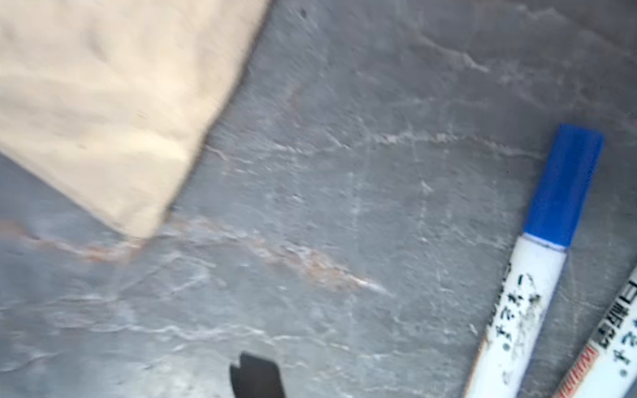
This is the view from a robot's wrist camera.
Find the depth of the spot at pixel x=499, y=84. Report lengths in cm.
19.2
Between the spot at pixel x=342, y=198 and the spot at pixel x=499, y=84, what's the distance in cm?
6.2
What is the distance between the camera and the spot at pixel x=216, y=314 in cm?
21.2
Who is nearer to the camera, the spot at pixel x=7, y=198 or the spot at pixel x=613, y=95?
spot at pixel x=613, y=95
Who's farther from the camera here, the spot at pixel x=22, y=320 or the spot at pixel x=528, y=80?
spot at pixel x=22, y=320
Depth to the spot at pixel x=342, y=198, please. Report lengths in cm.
20.2
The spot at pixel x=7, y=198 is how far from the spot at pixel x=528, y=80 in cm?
20.9
